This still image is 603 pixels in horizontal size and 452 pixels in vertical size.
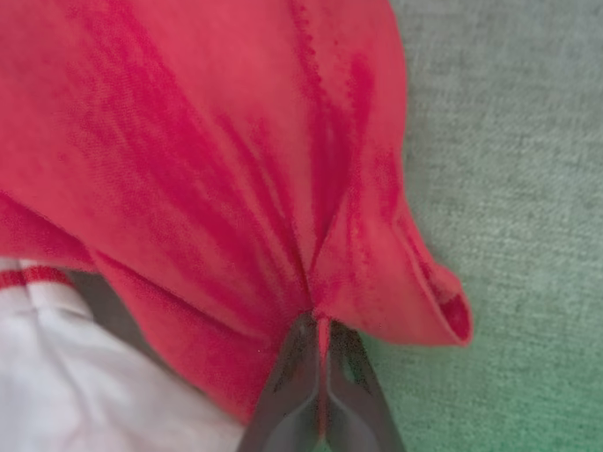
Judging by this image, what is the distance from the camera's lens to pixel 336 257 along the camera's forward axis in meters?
0.082

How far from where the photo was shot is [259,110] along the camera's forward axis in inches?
3.30

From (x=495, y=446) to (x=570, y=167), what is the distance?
0.177ft

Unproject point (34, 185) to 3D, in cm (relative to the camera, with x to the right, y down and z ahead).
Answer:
(-5.3, -0.8, 8.8)

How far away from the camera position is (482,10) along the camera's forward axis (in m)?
0.080

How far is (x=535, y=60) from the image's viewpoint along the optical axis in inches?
3.09

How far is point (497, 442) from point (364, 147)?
6.1cm

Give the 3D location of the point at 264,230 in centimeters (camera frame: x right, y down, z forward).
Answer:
(-0.7, 0.1, 8.7)

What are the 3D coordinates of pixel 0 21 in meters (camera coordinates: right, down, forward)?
(-0.059, -0.040, 0.088)

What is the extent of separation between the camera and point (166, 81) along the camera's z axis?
8.7 centimetres

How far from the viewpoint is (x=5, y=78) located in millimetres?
89

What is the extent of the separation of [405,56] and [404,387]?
0.204ft

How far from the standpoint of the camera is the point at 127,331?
0.097m

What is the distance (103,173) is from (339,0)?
0.055m

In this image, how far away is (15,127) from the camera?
8.9 centimetres

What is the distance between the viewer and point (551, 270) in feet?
0.255

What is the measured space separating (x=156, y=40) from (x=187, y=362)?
0.063 metres

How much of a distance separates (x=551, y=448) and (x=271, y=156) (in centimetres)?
7.7
